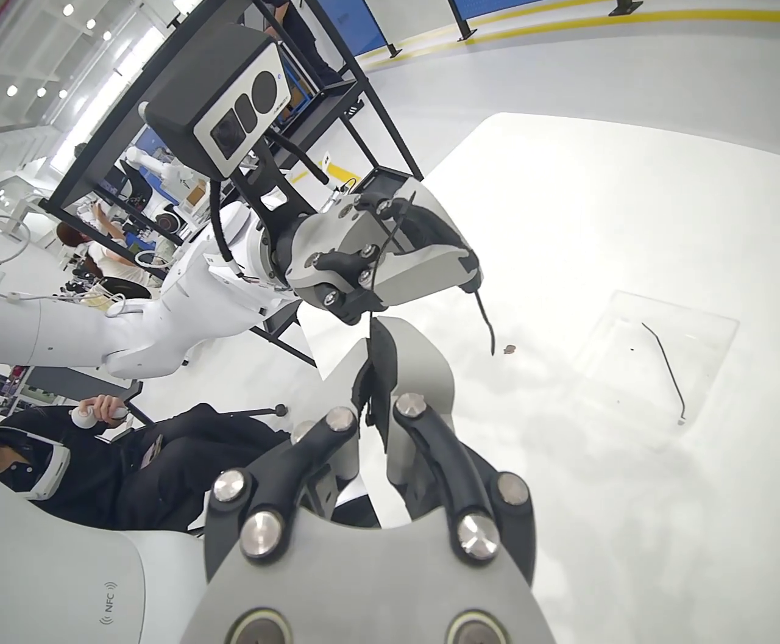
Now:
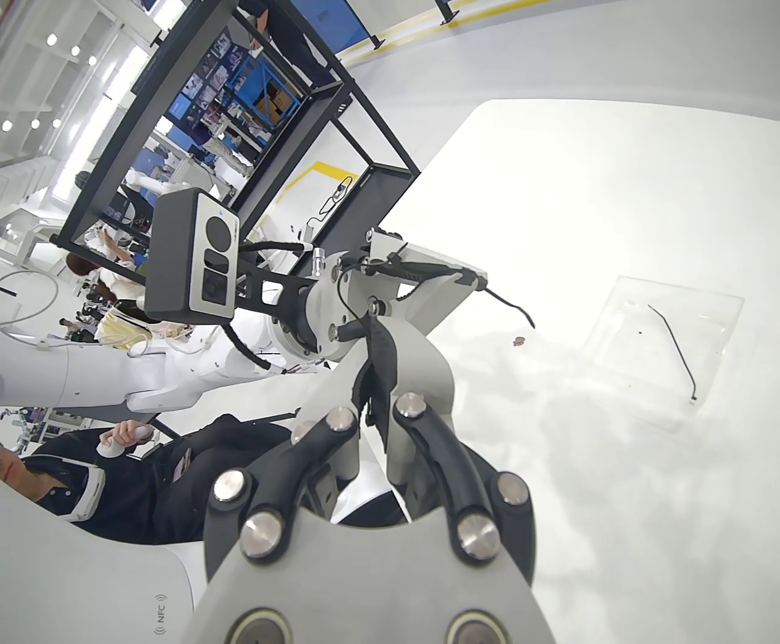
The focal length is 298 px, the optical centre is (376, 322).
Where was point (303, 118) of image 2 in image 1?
[312, 113]
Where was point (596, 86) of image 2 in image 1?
[603, 114]
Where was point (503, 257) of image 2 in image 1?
[500, 264]
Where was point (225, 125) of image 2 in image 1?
hidden
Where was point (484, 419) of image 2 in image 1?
[468, 426]
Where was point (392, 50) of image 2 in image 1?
[407, 60]
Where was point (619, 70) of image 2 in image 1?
[626, 101]
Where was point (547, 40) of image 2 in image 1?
[559, 65]
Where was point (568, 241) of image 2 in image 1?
[567, 253]
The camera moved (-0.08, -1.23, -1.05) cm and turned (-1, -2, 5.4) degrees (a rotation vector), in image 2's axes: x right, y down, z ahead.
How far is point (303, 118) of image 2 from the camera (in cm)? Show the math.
Match in image 1: (312, 113)
Lens distortion: too large to triangulate
Depth by eye: about 94.9 cm
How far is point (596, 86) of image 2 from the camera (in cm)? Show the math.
Match in image 1: (603, 114)
Lens distortion: too large to triangulate
Depth by eye: about 122.6 cm
